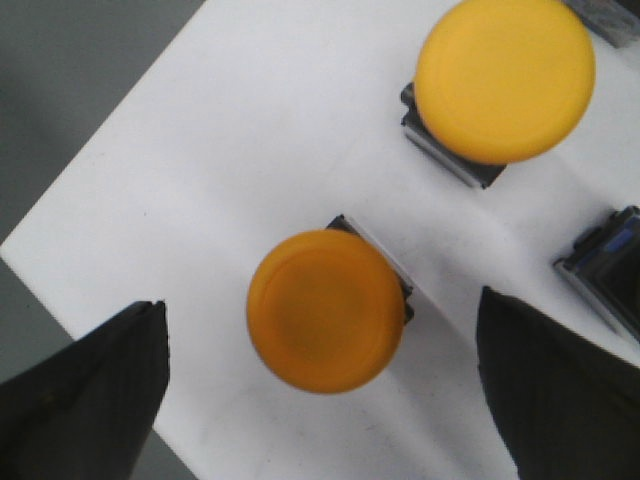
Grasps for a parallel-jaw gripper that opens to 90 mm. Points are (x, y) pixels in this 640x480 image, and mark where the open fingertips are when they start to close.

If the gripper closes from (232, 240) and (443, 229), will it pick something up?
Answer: Yes

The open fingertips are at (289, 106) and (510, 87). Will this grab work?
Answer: No

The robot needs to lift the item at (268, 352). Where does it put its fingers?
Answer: [[261, 223], [421, 366]]

